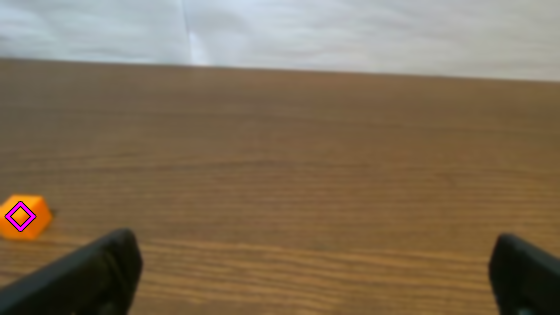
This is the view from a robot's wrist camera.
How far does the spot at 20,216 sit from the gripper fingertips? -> Around 12.4 in to the spot at 20,216.
